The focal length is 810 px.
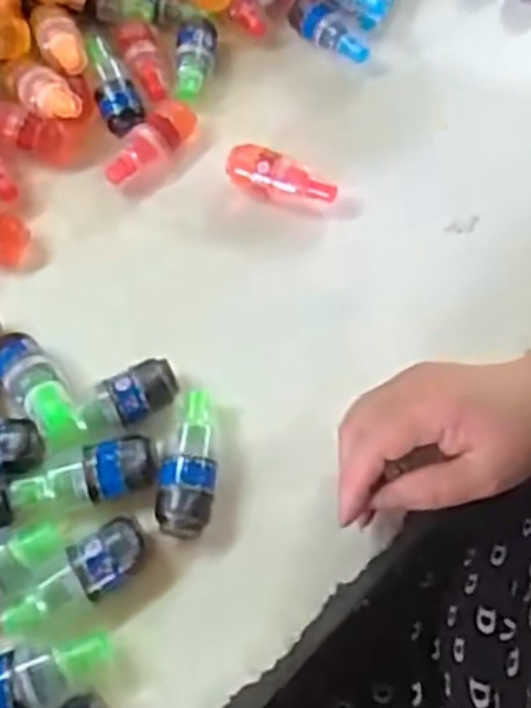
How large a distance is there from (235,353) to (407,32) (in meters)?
0.30

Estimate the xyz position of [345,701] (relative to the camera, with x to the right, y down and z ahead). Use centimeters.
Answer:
(4.5, 18.9, 49.4)

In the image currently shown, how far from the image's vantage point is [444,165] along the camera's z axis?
0.55 metres

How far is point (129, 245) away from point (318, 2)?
0.24m

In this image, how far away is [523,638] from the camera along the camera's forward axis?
1.272 ft

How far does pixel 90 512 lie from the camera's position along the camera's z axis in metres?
0.46

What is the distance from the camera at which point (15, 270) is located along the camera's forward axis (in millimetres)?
529

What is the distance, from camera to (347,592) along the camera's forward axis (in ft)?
1.47

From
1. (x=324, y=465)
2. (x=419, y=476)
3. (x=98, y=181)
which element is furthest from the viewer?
(x=98, y=181)

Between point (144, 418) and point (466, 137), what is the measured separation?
0.971 feet

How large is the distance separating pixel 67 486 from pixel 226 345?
12.0 cm

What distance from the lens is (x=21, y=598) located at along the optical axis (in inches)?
16.95

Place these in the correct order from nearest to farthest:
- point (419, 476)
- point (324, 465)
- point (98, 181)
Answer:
1. point (419, 476)
2. point (324, 465)
3. point (98, 181)

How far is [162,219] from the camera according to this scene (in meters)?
0.55

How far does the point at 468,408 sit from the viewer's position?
414 millimetres

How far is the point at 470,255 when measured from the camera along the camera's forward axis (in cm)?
52.3

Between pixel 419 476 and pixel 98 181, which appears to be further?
pixel 98 181

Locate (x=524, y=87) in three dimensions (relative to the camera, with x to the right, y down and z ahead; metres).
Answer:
(0.195, -0.199, 0.573)

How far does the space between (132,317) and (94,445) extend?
8.5 cm

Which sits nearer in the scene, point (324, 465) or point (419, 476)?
point (419, 476)

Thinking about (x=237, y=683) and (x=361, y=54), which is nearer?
(x=237, y=683)

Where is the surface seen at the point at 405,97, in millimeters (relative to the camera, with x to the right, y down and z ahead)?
(105, -191, 573)

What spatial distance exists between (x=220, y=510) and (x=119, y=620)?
72 millimetres
